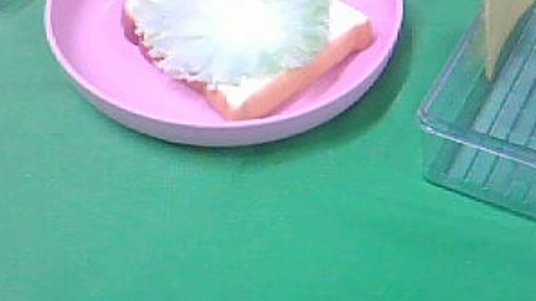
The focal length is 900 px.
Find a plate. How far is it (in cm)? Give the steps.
Location: (107, 65)
Edges: (45, 22), (400, 22)
Span in the image = 400 − 45 = 355 px
Real span ≈ 20.1 cm
Distance = focal length × real span ÷ span in the image = 900 × 20.1 ÷ 355 = 51.0 cm
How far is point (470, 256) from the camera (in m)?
0.439
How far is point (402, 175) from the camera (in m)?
0.474
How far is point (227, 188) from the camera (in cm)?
46.7
